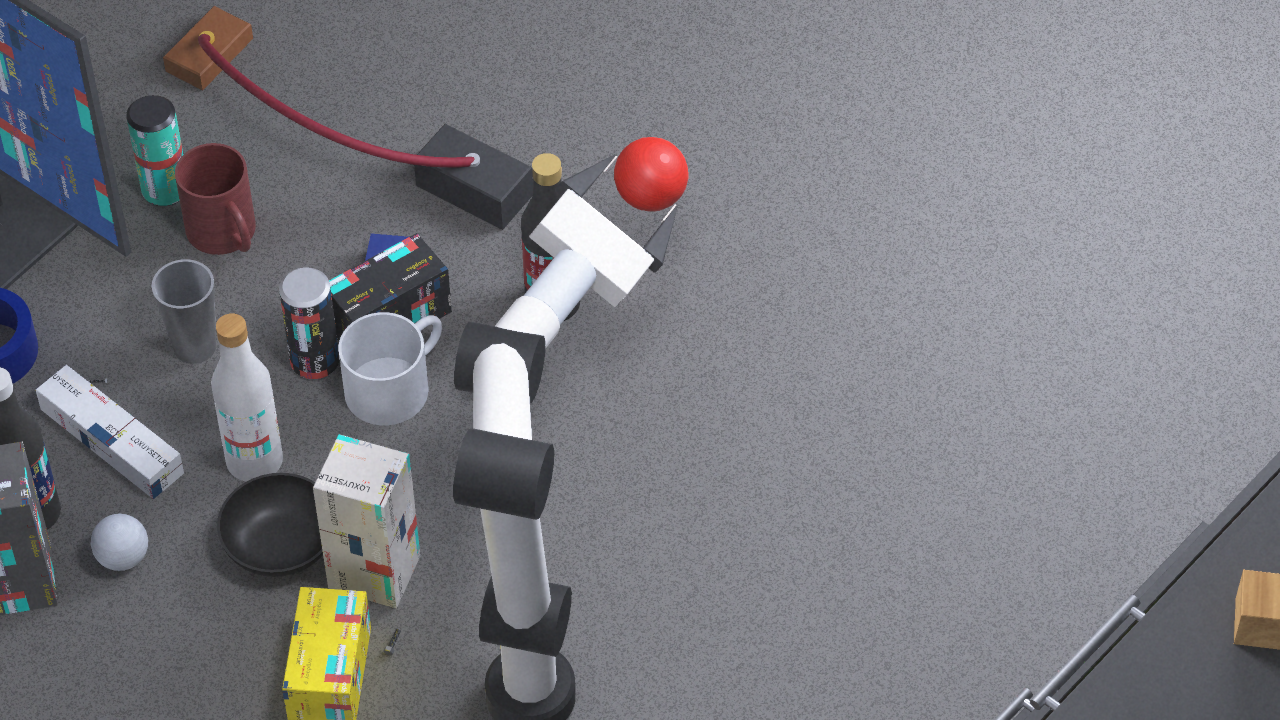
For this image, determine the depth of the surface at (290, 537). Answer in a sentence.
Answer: The picture puts the surface at (290, 537) at a depth of 3.34m.
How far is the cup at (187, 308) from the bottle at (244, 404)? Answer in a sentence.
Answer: The cup at (187, 308) and the bottle at (244, 404) sit about 0.16m from each other.
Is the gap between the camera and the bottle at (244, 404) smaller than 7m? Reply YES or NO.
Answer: YES
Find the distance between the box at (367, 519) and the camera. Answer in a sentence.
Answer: The box at (367, 519) lies at roughly 3.18m from the camera.
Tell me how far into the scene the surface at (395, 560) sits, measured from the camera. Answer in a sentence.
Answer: Along the camera's viewing axis, the surface at (395, 560) is 3.24m out.
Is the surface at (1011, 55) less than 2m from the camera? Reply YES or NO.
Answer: NO
